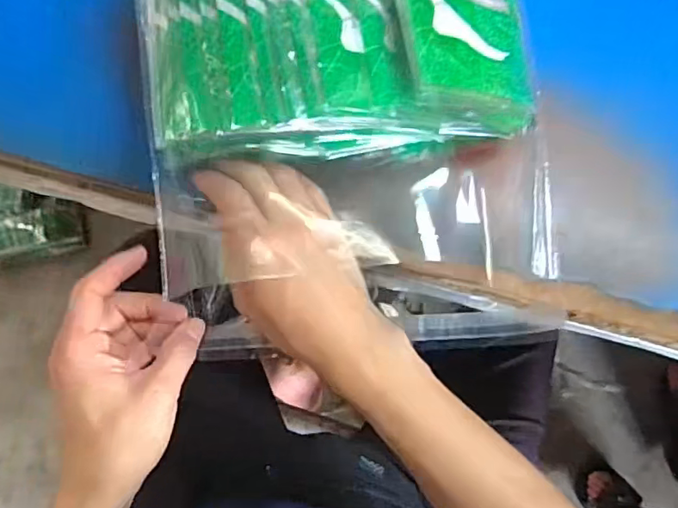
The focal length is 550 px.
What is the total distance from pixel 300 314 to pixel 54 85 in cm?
28.0

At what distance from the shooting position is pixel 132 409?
32.4 centimetres

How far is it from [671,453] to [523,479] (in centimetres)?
101.5

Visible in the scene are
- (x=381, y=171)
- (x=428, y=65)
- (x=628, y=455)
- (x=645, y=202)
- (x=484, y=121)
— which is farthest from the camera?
(x=628, y=455)

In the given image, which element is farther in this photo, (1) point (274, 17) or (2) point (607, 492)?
(2) point (607, 492)

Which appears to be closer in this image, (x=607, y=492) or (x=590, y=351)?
(x=607, y=492)

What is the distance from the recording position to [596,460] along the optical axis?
109.3 cm

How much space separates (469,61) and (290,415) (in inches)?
19.90

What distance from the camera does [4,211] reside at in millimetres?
1051

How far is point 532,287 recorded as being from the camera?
404 millimetres

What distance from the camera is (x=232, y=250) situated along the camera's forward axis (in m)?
0.346

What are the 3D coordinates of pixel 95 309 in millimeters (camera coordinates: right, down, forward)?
(-153, 36, 352)

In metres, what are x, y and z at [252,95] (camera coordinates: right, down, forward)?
(-0.051, -0.094, 0.339)

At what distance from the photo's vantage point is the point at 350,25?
0.345 meters

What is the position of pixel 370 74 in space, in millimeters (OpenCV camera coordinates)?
(20, -108, 344)

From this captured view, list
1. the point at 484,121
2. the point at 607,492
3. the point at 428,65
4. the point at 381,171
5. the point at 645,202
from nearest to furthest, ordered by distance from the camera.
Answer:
the point at 428,65, the point at 484,121, the point at 381,171, the point at 645,202, the point at 607,492

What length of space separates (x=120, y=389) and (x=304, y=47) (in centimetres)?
23.0

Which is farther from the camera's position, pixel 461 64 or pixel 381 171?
pixel 381 171

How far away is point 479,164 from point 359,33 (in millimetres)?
137

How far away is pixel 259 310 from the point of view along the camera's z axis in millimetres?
339

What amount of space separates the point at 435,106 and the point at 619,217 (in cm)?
26.1

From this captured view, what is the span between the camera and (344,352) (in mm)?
337

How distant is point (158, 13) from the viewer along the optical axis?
36.5 centimetres
